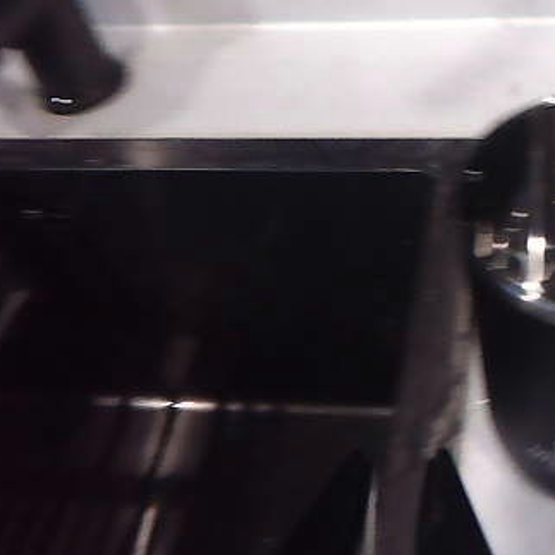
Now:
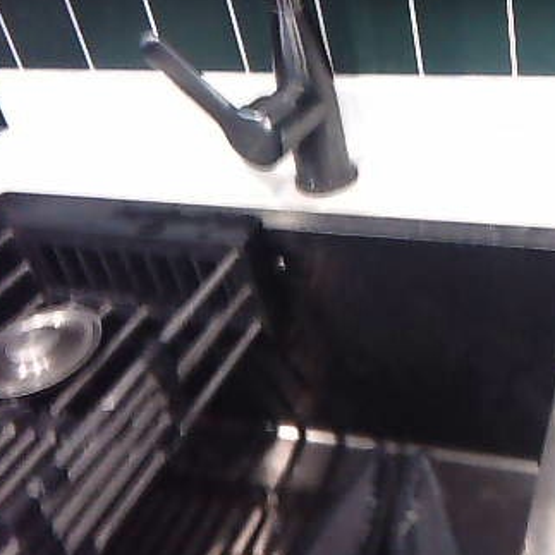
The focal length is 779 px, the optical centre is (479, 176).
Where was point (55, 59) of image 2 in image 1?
out of view
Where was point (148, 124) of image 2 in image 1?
out of view
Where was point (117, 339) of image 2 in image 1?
out of view
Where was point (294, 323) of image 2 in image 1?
[68, 284]
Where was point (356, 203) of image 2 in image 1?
[126, 120]
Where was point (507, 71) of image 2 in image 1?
out of view
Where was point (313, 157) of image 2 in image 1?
[53, 61]
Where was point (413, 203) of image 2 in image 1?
[204, 114]
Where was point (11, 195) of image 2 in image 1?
out of view
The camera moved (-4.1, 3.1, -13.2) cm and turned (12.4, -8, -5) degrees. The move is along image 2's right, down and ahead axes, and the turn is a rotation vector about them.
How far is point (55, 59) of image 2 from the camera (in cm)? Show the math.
In image 1: out of view, so can't triangulate
Depth by eye ≈ 69.5 cm
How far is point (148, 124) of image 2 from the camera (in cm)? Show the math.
In image 1: out of view, so can't triangulate
Depth by eye ≈ 68.9 cm
